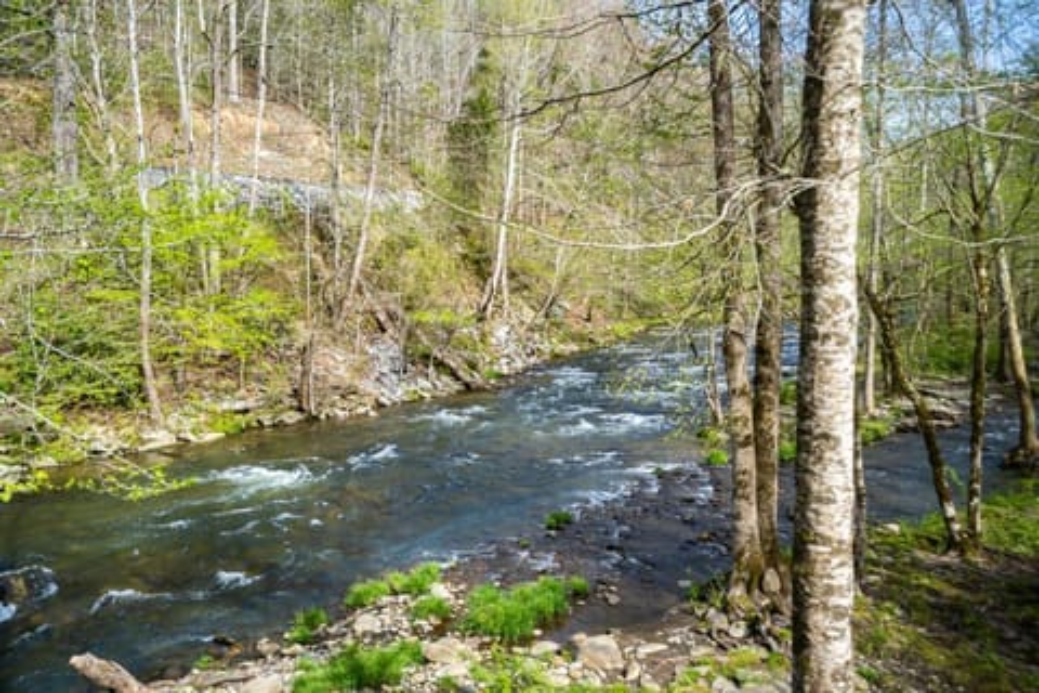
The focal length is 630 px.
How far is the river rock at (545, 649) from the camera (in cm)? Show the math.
Edge pixels: (530, 649), (561, 648)
Physical span ≈ 28.1 cm
Span in pixels = √((561 - 530)² + (649 - 648)²) = 31 px
Distance = focal length · physical span / span in pixels = 630 · 28.1 / 31 = 571.1 cm
